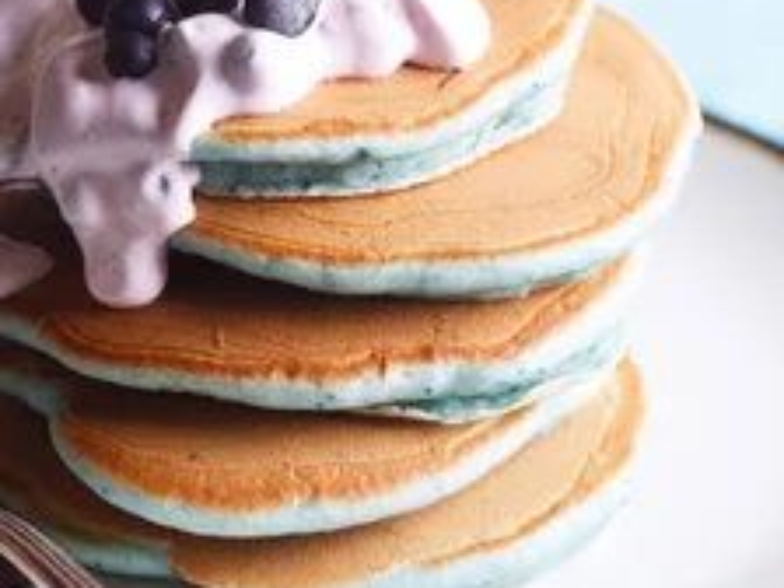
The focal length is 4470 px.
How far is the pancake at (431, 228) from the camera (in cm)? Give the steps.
Edge pixels: (190, 255), (649, 40)
Real span ≈ 8.6 cm
Span in the image = sqrt((649 - 190)^2 + (255 - 40)^2) = 507 px
Distance = focal length * real span / span in the image = 4470 * 8.6 / 507 = 75.8 cm
